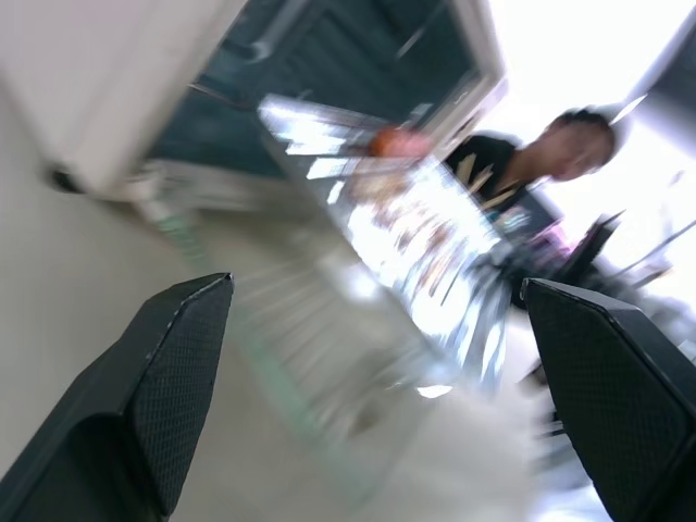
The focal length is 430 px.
Q: Tell me how far it is between the point at (606, 404) and the point at (133, 78). Answer in centimeters. No need to be exact. Answer in a sentence.
A: Measured point to point, the point at (606, 404) and the point at (133, 78) are 16 cm apart.
Q: Guess how far the point at (568, 385) is from the lens. Answer in centimeters. No need to be exact. Answer in a sentence.
A: Along the camera's viewing axis, the point at (568, 385) is 8 cm out.
Q: farther from camera: the point at (91, 75) than the point at (163, 378)? Answer yes or no.
A: yes
Q: Checking: how far is the point at (106, 92) from my camera right now, in centimeters? No need to be exact. Answer in a sentence.
A: The z-distance from the camera to the point at (106, 92) is 15 cm.
Q: The point at (107, 210) is how far from the camera, in centimeters? No need to be exact. Answer in a sentence.
A: Relative to the camera, the point at (107, 210) sits at a depth of 18 cm.
Q: Does the point at (133, 78) appear closer to the camera than the point at (606, 404) in this picture? Answer yes or no.
A: no
